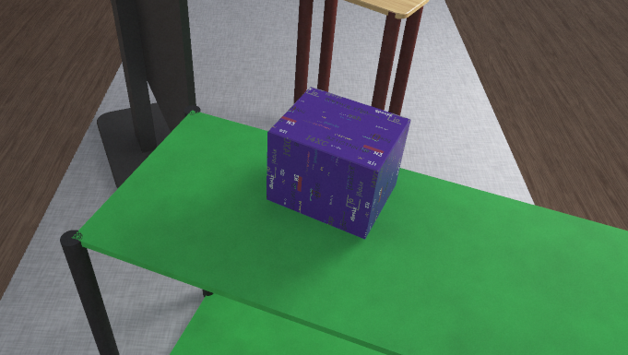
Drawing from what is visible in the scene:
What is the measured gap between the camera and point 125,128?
948 millimetres

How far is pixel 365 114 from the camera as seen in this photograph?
415mm

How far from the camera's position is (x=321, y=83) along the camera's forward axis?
0.942 metres

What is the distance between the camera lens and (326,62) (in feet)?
2.996

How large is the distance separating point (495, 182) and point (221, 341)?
20.93 inches

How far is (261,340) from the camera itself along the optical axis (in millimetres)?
668

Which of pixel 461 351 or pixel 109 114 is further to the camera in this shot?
pixel 109 114

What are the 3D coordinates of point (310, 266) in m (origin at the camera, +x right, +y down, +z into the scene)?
(-0.003, 0.064, 0.392)

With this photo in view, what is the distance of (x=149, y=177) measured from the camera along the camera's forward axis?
0.449 m

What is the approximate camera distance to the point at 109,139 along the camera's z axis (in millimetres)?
922

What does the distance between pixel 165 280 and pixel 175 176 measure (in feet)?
1.056

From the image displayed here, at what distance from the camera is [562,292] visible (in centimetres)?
39.1

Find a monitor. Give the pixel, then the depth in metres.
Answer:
(148,50), 0.749 metres

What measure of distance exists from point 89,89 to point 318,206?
2.319m

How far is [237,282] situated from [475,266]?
0.174 meters

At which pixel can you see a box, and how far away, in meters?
(335, 159), 0.379 meters

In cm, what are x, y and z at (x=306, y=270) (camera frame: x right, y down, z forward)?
(-0.5, 6.6, 38.9)

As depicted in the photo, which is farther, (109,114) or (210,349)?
(109,114)
